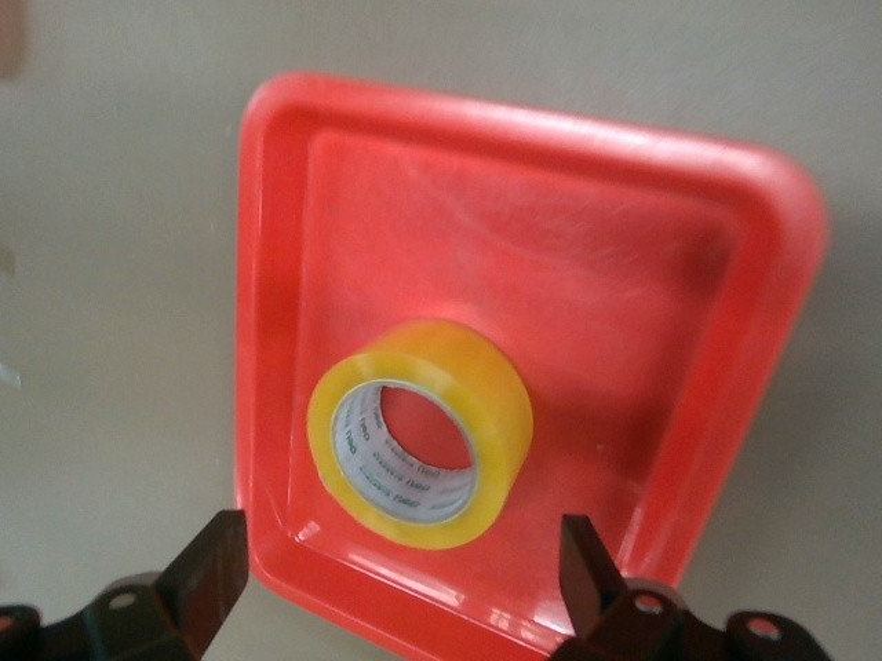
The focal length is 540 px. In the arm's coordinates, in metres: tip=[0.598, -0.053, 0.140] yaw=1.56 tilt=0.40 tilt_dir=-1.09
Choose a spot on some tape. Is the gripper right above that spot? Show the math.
Tape: at (487, 389)
Going straight down, the gripper lands at: (487, 408)
Offset right in the picture ≈ -0.002 m
Offset up in the picture ≈ 0.005 m
Picture right, in the arm's axes = (cos(yaw), sin(yaw)) = (cos(1.56), sin(1.56)) = (0.011, 1.000)
Picture up, in the arm's axes = (-sin(yaw), cos(yaw)) = (-1.000, 0.011)
Move = offset right · picture right + offset up · picture up = -0.002 · (0.011, 1.000) + 0.005 · (-1.000, 0.011) = (-0.005, -0.002) m
Goal = tip + move = (0.598, -0.053) + (-0.005, -0.002) = (0.593, -0.055) m
Distance to move = √((-0.005)² + (-0.002)²) = 0.005 m
Lined up (within 0.02 m)? 0.005 < 0.02, so yes
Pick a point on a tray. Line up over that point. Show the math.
Tray: at (620, 274)
Going straight down, the gripper lands at: (487, 408)
Offset right in the picture ≈ 0.052 m
Offset up in the picture ≈ 0.056 m
Picture right, in the arm's axes = (cos(yaw), sin(yaw)) = (cos(1.56), sin(1.56)) = (0.011, 1.000)
Picture up, in the arm's axes = (-sin(yaw), cos(yaw)) = (-1.000, 0.011)
Move = offset right · picture right + offset up · picture up = 0.052 · (0.011, 1.000) + 0.056 · (-1.000, 0.011) = (-0.055, 0.053) m
Goal = tip + move = (0.598, -0.053) + (-0.055, 0.053) = (0.543, 0.000) m
Distance to move = √((-0.055)² + 0.053²) = 0.076 m
Lined up before the move (within 0.02 m)? 0.076 ≥ 0.02, so no
